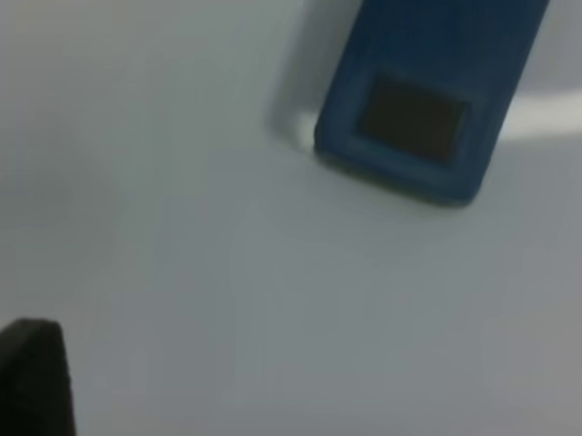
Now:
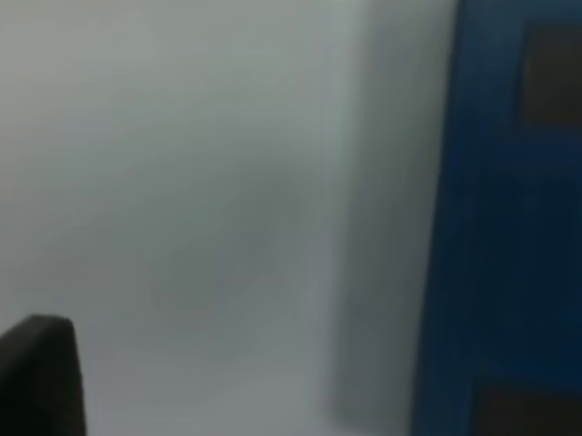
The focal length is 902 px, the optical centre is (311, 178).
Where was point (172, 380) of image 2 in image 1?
[170, 47]
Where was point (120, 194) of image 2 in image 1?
out of view
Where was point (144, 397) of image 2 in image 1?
[149, 54]
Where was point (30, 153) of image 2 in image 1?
out of view
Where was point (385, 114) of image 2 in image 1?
out of view
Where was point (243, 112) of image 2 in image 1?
out of view
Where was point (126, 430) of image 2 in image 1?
[131, 72]
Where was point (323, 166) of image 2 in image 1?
out of view
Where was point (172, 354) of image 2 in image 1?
[175, 30]
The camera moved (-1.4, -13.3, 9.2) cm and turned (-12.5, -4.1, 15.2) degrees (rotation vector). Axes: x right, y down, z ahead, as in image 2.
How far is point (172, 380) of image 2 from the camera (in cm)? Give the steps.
Same point in image 1: (170, 47)
Lens distortion: small
With the camera's turn undone = (170, 47) rotated by (12.5, 4.1, -15.2) degrees = (172, -123)
Shift in y = -123 - 380 = -503 px
Pixels from centre = -123 - 178 = -301 px
Depth = (focal length * move down - pixels from centre * move ahead) / shift = (902 * (-13.3) - (-301) * 9.2) / (-503) = (-11996.6 - (-2769.2)) / (-503) = -9227.4 / (-503) = 18.3 cm
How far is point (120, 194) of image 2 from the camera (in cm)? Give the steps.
Same point in image 1: out of view, so can't triangulate
Depth by eye: about 17.7 cm
